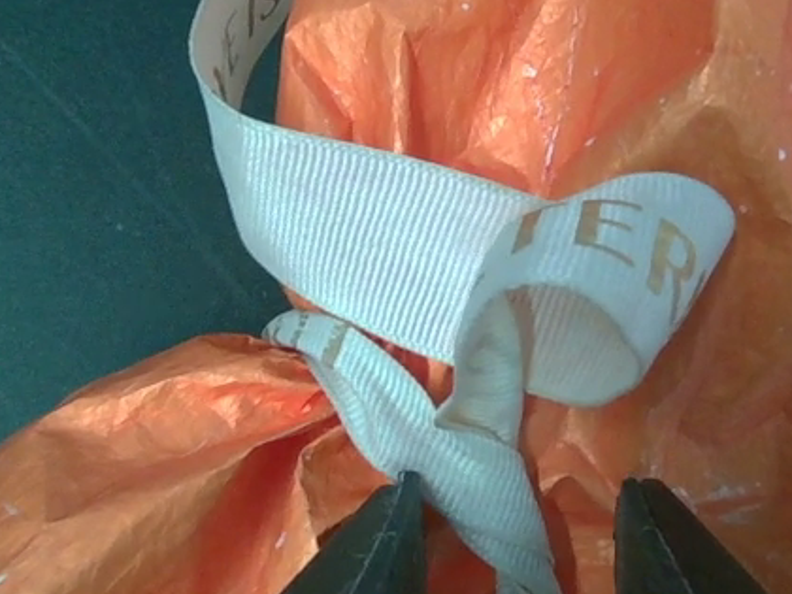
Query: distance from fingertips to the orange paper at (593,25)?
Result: ~0.073 m
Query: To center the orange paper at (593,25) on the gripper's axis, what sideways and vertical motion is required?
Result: 0.011 m to the right and 0.055 m up
